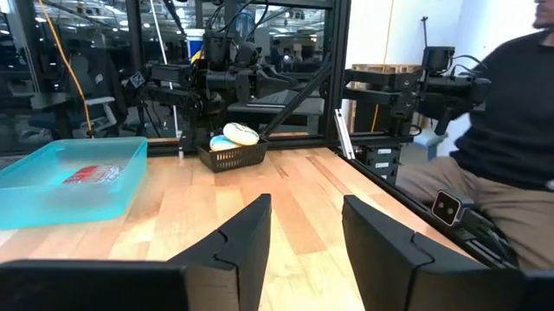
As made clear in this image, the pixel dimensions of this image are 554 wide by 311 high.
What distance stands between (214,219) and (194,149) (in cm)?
31.0

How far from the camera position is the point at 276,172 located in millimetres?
641

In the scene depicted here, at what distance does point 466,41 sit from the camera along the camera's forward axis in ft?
9.430

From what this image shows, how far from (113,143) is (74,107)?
180.8 centimetres

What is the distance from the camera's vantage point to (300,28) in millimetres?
2483

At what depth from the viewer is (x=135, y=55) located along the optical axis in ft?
3.583

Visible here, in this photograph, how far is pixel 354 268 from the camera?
0.303ft

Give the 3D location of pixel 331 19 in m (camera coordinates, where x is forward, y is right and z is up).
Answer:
(0.745, 0.140, 0.372)

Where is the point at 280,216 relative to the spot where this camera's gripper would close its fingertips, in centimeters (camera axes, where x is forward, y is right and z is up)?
(35.3, -0.9, -7.7)

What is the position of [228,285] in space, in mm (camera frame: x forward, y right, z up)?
(51, -9, -23)

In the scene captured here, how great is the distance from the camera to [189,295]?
0.119 ft

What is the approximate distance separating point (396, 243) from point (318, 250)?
33.2cm

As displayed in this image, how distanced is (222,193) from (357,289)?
301 mm

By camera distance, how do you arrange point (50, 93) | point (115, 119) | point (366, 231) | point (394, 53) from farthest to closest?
point (394, 53) → point (115, 119) → point (50, 93) → point (366, 231)

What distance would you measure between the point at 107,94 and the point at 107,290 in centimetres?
313.2

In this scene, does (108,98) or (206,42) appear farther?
(108,98)

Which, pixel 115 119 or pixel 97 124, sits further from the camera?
pixel 115 119

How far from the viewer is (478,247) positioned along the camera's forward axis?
38.4 centimetres

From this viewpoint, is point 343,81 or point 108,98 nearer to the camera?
point 343,81

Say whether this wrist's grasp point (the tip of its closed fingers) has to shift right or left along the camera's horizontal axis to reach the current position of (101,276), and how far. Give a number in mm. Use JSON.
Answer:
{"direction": "left", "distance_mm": 33}

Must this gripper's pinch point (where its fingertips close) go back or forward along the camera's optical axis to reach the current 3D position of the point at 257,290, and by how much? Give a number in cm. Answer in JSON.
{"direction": "back", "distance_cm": 3.0}

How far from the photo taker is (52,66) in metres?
2.770

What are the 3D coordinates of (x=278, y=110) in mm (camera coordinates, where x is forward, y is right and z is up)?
(999, -5, 172)

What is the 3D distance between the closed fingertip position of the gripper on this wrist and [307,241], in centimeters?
31.0

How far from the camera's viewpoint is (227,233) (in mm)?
71

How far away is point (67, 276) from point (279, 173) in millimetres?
601

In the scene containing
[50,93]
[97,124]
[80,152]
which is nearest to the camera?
[80,152]
